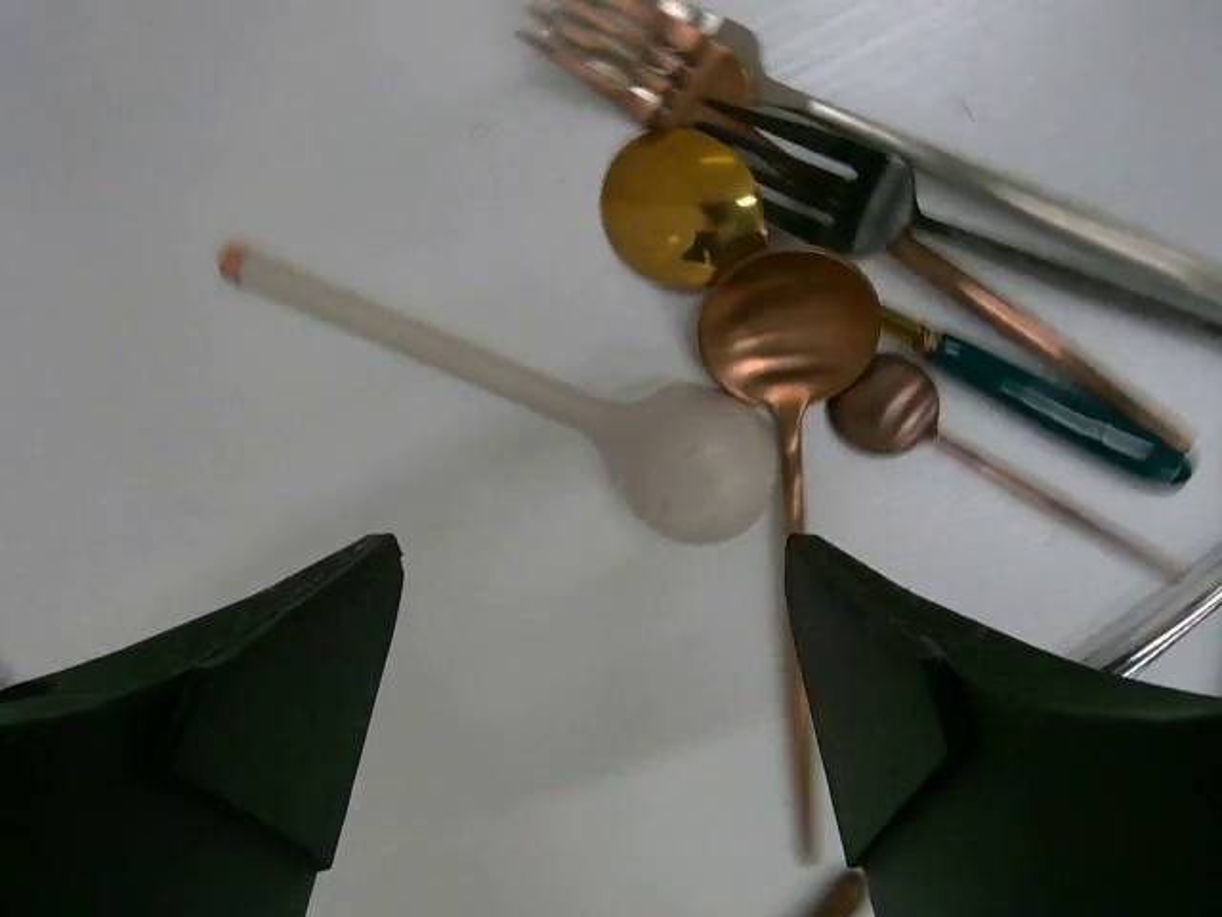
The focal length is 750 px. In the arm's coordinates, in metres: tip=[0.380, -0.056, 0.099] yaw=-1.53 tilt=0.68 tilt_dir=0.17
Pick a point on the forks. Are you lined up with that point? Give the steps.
Forks: at (875, 199)
Going straight down, the gripper lands at: (624, 468)
Offset right in the image: about 0.065 m
Offset up in the image: about 0.073 m
Image right, in the arm's axes = (cos(yaw), sin(yaw)) = (cos(-1.53), sin(-1.53)) = (0.041, -0.999)
Image up, in the arm's axes = (-sin(yaw), cos(yaw)) = (0.999, 0.041)
Move = offset right * image right + offset up * image up = 0.065 * (0.041, -0.999) + 0.073 * (0.999, 0.041) = (0.076, -0.062) m
Goal = tip + move = (0.380, -0.056) + (0.076, -0.062) = (0.456, -0.118) m
Length of the move = sqrt(0.076^2 + (-0.062)^2) = 0.098 m
Lined up (within 0.02 m)? 0.098 >= 0.02, so no
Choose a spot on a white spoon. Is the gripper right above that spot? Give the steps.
White spoon: at (688, 461)
Going straight down, the gripper lands at: (624, 468)
Offset right in the image: about 0.019 m
Offset up in the image: about 0.003 m
Image right, in the arm's axes = (cos(yaw), sin(yaw)) = (cos(-1.53), sin(-1.53)) = (0.041, -0.999)
Image up, in the arm's axes = (-sin(yaw), cos(yaw)) = (0.999, 0.041)
Move = offset right * image right + offset up * image up = 0.019 * (0.041, -0.999) + 0.003 * (0.999, 0.041) = (0.004, -0.019) m
Goal = tip + move = (0.380, -0.056) + (0.004, -0.019) = (0.384, -0.075) m
Length of the move = sqrt(0.004^2 + (-0.019)^2) = 0.019 m
Lined up (within 0.02 m)? 0.019 < 0.02, so yes
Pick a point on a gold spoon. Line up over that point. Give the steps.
Gold spoon: at (682, 205)
Going straight down, the gripper lands at: (624, 468)
Offset right in the image: about 0.017 m
Offset up in the image: about 0.074 m
Image right, in the arm's axes = (cos(yaw), sin(yaw)) = (cos(-1.53), sin(-1.53)) = (0.041, -0.999)
Image up, in the arm's axes = (-sin(yaw), cos(yaw)) = (0.999, 0.041)
Move = offset right * image right + offset up * image up = 0.017 * (0.041, -0.999) + 0.074 * (0.999, 0.041) = (0.075, -0.014) m
Goal = tip + move = (0.380, -0.056) + (0.075, -0.014) = (0.455, -0.070) m
Length of the move = sqrt(0.075^2 + (-0.014)^2) = 0.076 m
Lined up before the move (within 0.02 m)? 0.076 >= 0.02, so no
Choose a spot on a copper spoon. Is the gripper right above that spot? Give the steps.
Copper spoon: at (787, 323)
Going straight down, the gripper lands at: (624, 468)
Offset right in the image: about 0.045 m
Offset up in the image: about 0.042 m
Image right, in the arm's axes = (cos(yaw), sin(yaw)) = (cos(-1.53), sin(-1.53)) = (0.041, -0.999)
Image up, in the arm's axes = (-sin(yaw), cos(yaw)) = (0.999, 0.041)
Move = offset right * image right + offset up * image up = 0.045 * (0.041, -0.999) + 0.042 * (0.999, 0.041) = (0.044, -0.043) m
Goal = tip + move = (0.380, -0.056) + (0.044, -0.043) = (0.424, -0.099) m
Length of the move = sqrt(0.044^2 + (-0.043)^2) = 0.062 m
Lined up (within 0.02 m)? 0.062 >= 0.02, so no
